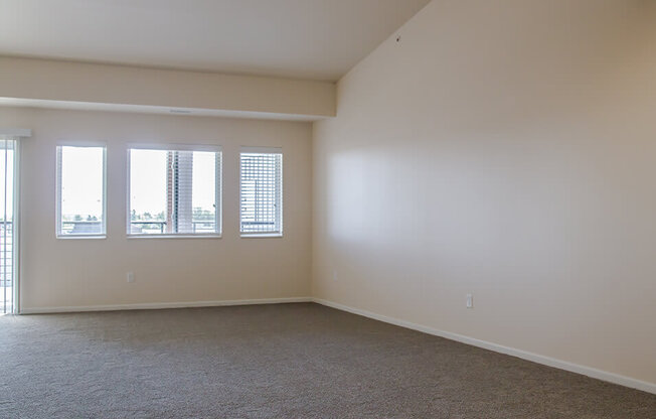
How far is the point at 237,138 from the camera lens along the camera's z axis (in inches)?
300

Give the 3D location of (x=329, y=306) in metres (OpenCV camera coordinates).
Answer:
(0.02, 1.25, 7.39)

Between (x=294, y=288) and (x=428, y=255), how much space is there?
8.83 feet

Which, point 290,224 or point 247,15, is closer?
point 247,15

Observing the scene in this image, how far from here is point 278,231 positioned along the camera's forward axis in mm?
7867

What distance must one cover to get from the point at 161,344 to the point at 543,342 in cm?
326

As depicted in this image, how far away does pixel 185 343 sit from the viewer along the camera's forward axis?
5223mm

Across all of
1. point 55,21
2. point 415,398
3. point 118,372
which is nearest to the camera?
point 415,398

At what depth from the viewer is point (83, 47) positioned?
19.9 feet

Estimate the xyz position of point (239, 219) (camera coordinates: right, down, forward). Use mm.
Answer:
(-1173, 127, 7645)

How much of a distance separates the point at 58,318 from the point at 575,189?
5518mm

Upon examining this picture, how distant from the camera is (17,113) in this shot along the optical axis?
6801mm

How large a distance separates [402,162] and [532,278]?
6.67 ft

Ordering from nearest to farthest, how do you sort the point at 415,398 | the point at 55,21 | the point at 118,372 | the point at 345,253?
the point at 415,398 < the point at 118,372 < the point at 55,21 < the point at 345,253

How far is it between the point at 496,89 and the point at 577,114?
86 cm

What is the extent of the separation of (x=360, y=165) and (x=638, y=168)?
11.5 ft

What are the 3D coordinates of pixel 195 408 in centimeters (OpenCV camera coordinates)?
(-79, 119, 344)

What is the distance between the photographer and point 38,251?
22.6 ft

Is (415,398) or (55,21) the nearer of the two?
(415,398)

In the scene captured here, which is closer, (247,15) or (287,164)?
(247,15)

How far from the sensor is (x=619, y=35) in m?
3.84

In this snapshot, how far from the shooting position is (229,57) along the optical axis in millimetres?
6531

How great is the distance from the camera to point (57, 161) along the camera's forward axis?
23.0 ft
